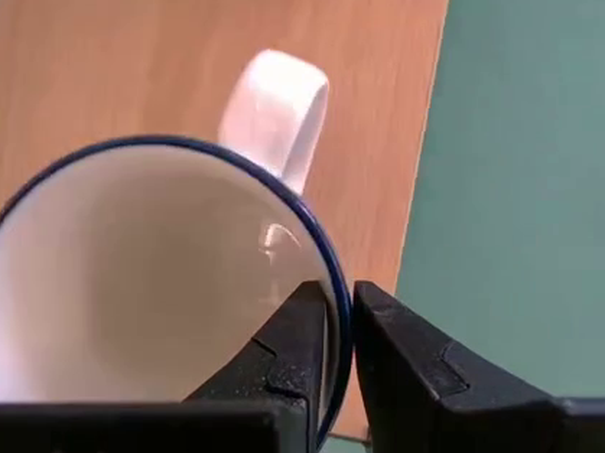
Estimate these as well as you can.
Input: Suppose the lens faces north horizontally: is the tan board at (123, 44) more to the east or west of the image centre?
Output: West
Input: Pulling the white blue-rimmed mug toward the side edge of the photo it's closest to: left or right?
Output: Left
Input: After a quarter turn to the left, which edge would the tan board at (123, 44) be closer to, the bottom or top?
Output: Bottom
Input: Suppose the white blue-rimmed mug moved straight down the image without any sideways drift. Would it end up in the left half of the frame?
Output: Yes
